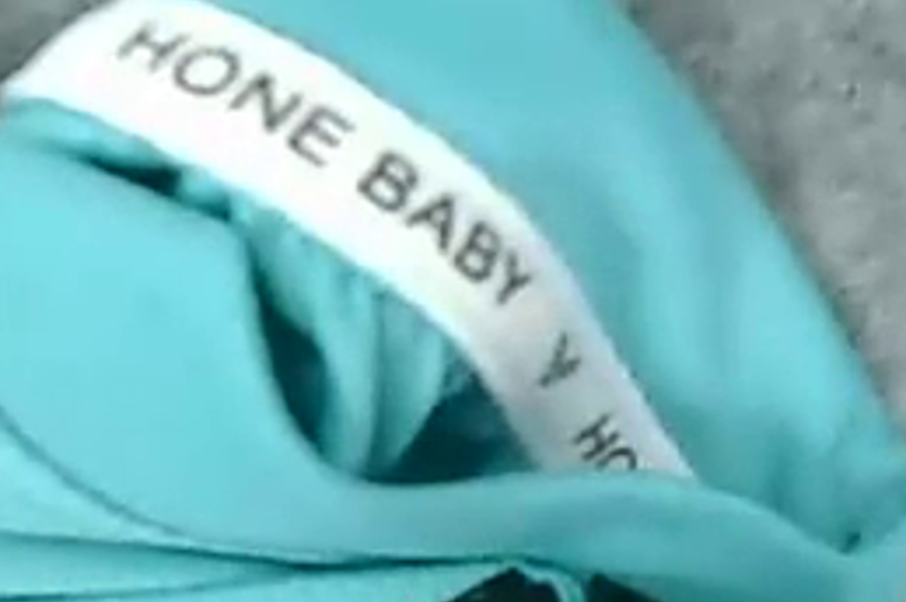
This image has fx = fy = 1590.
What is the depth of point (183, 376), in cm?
11.5
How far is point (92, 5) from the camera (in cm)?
11.6
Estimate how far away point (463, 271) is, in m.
0.113
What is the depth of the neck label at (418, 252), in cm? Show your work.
Actual size ≈ 4.9 cm
Endpoints: (80, 19), (656, 417)
Size in pixels = √((656 − 80)² + (417 − 19)²) = 700 px
Distance = focal length × actual size / size in pixels = 1590 × 4.9 / 700 = 11.1 cm
